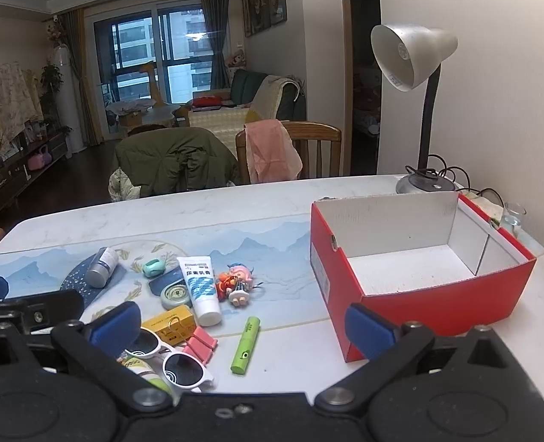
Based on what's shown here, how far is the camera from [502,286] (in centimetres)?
32.1

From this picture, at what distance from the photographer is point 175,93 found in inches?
179.50

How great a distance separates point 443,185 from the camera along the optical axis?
27.78 inches

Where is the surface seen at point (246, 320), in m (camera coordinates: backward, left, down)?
(-0.393, 0.031, 0.127)

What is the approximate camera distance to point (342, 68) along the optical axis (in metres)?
2.080

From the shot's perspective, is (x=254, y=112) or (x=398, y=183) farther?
(x=254, y=112)

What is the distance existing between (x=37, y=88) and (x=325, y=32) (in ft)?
12.251

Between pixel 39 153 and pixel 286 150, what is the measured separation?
3382 millimetres

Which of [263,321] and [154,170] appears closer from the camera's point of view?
[263,321]

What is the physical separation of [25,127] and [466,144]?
4305mm

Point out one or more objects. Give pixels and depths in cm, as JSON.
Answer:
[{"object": "red box", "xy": [422, 277], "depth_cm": 46.5}]

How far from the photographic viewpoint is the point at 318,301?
438mm

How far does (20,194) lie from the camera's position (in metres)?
2.782

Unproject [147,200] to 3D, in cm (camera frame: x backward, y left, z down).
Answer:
(-74.8, 30.7, -5.1)

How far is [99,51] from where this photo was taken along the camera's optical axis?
3.928 metres

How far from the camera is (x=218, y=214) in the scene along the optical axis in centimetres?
67.2

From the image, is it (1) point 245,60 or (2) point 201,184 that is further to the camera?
(1) point 245,60

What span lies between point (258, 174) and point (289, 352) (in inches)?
40.23
